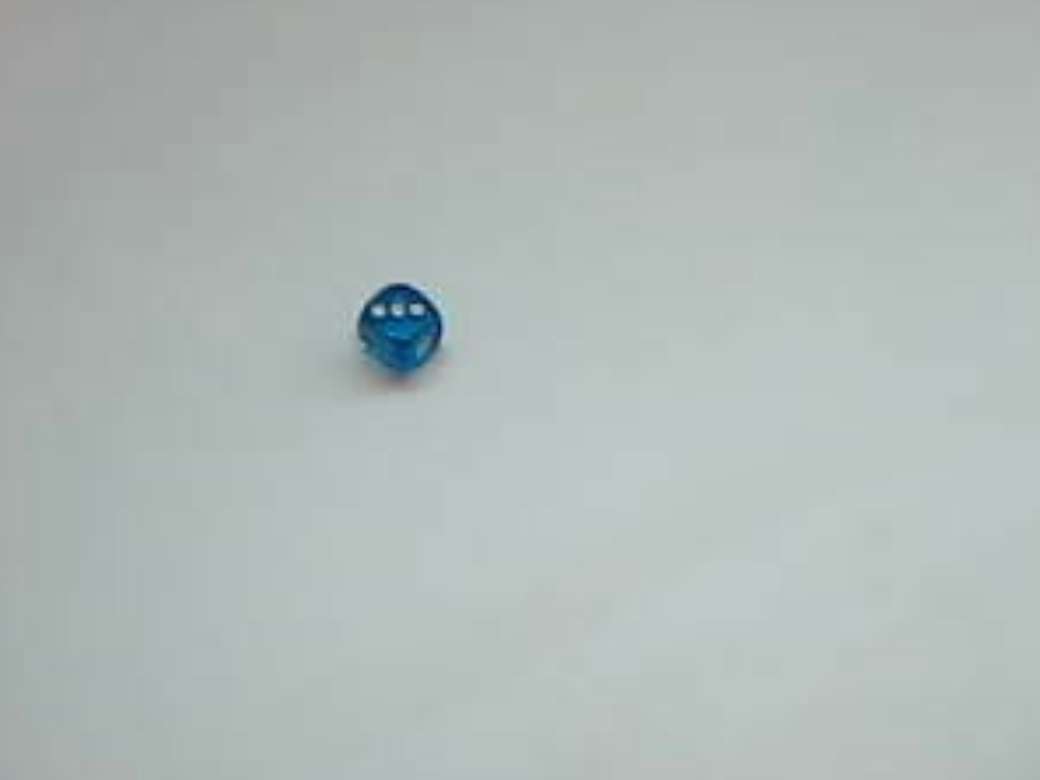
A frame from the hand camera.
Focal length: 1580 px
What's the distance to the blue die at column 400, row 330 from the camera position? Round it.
28 cm

